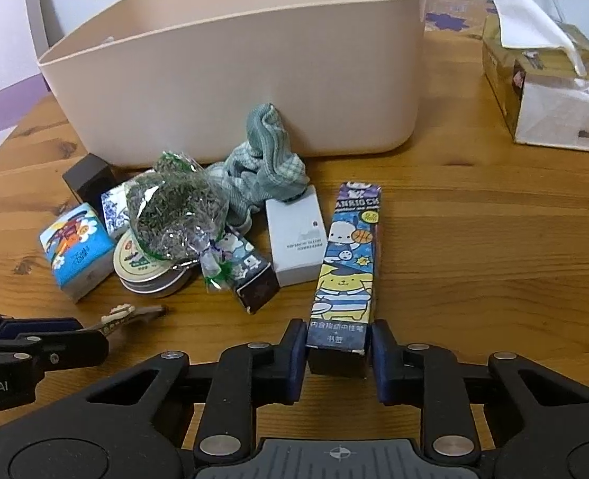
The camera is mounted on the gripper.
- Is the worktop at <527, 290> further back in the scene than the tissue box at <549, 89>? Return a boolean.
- False
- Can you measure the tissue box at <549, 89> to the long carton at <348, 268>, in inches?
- 8.2 in
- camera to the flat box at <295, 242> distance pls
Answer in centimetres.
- 21.6 cm
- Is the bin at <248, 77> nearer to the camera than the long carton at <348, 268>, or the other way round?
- The long carton
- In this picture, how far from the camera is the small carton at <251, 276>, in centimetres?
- 19.4 cm
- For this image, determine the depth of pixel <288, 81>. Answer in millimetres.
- 222 mm
